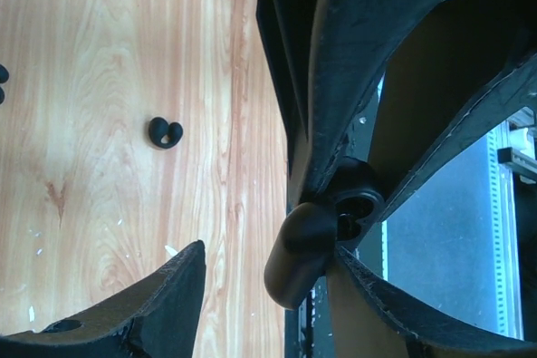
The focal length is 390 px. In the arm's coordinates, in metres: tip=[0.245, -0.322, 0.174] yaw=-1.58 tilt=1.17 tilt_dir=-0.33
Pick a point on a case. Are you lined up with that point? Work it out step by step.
Case: at (311, 243)
Spot straight below the gripper: (265, 251)
Error right in the picture ≈ 0.000 m
Error up in the picture ≈ 0.002 m
Picture right, in the arm's axes = (cos(yaw), sin(yaw)) = (cos(-1.58), sin(-1.58)) = (-0.009, -1.000)
Picture up, in the arm's axes = (-sin(yaw), cos(yaw)) = (1.000, -0.009)
Move = error right * picture right + error up * picture up = 0.000 * (-0.009, -1.000) + 0.002 * (1.000, -0.009) = (0.002, 0.000) m
Target = tip + move = (0.245, -0.322) + (0.002, 0.000) = (0.247, -0.322) m
Distance to move = sqrt(0.002^2 + 0.000^2) = 0.002 m
Lined up (within 0.02 m)? 0.002 < 0.02, so yes
